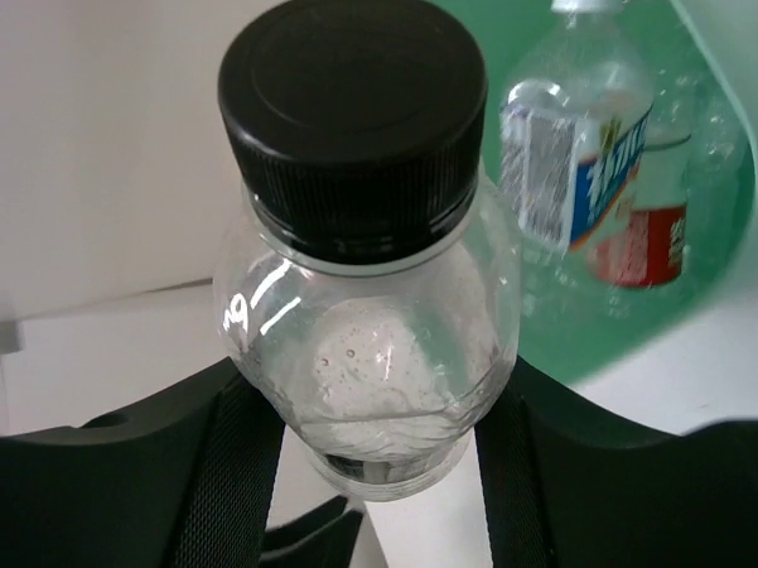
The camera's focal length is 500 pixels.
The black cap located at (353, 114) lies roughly 0.096m from the fingertips.
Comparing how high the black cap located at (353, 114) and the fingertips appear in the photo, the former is higher.
